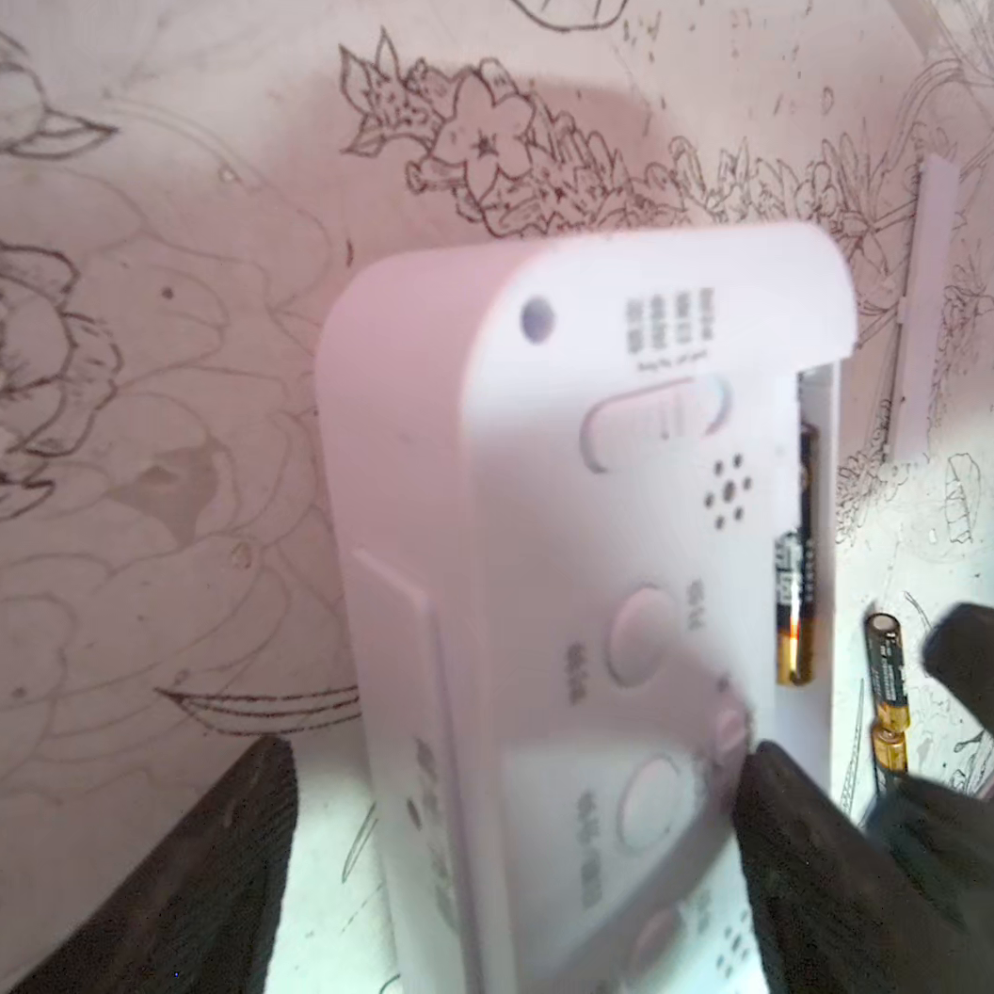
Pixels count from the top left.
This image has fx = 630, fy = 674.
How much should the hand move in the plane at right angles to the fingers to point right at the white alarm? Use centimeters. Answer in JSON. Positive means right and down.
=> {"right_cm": 0.5, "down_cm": -5.9}
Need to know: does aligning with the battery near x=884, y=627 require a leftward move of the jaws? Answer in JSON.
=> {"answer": false}
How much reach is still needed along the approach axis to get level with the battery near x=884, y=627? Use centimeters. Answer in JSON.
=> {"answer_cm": 10.2}
